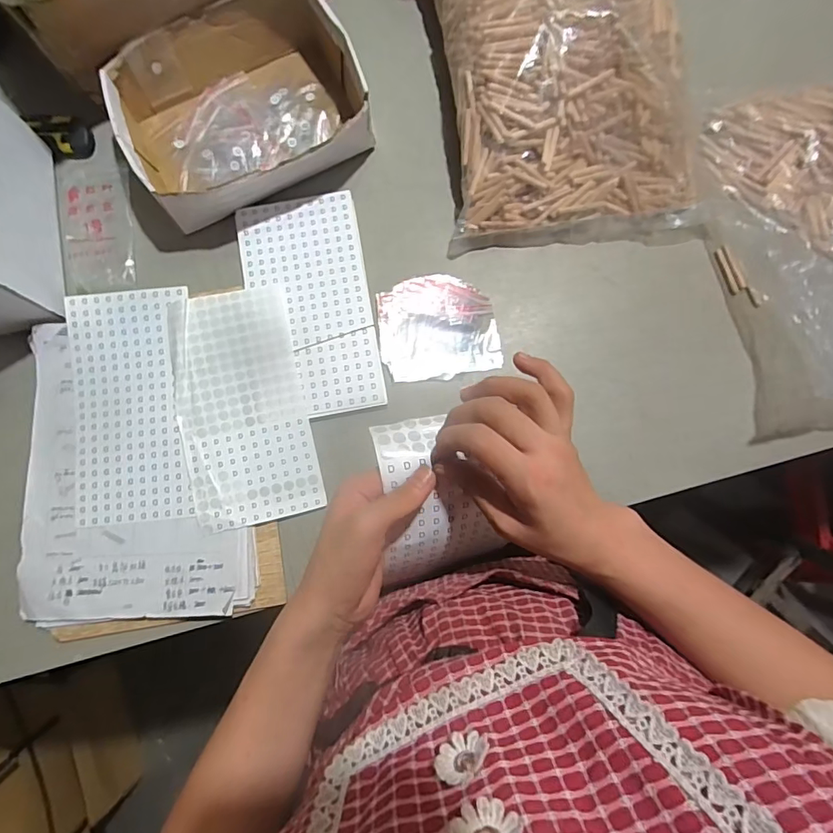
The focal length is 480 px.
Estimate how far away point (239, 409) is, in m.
0.47
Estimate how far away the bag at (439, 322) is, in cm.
48.8
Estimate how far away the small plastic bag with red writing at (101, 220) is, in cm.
51.2
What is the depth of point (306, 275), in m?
0.50
